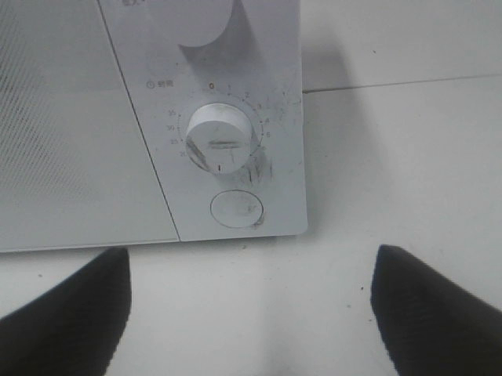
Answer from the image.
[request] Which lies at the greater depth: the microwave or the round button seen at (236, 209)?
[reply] round button
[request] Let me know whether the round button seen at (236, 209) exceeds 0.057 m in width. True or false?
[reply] false
